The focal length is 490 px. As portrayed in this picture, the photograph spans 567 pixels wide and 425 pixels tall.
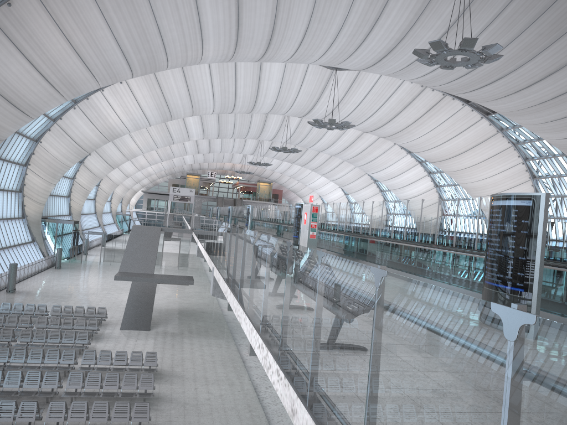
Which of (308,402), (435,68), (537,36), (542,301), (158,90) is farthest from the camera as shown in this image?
(158,90)

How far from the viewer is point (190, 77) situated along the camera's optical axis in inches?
1618

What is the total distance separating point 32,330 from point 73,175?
42.5 meters

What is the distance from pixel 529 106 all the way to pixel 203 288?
2757 cm

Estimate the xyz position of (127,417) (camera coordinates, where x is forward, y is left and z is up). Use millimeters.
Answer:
(13130, 4168, -5486)

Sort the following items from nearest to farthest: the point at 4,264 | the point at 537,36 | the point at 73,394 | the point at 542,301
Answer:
1. the point at 542,301
2. the point at 73,394
3. the point at 537,36
4. the point at 4,264

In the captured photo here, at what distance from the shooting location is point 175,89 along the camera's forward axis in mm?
41952

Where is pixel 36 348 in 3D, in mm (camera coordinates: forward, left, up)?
(17256, 8688, -4796)

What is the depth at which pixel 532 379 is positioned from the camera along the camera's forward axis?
1303 millimetres

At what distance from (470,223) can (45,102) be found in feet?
78.7

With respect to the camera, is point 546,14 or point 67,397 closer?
point 67,397

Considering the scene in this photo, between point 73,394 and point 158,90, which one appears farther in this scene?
point 158,90

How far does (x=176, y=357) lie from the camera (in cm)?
2066

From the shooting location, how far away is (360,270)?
2.57 meters

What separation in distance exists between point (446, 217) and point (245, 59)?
2203 cm

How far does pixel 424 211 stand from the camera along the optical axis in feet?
48.3

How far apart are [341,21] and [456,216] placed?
17744 mm

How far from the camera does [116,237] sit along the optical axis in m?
49.0

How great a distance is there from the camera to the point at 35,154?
4081 centimetres

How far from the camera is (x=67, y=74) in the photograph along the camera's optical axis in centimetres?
2580

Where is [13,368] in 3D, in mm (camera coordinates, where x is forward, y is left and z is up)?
(16445, 9040, -5239)

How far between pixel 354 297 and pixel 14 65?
25979mm

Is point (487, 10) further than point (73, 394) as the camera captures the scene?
Yes
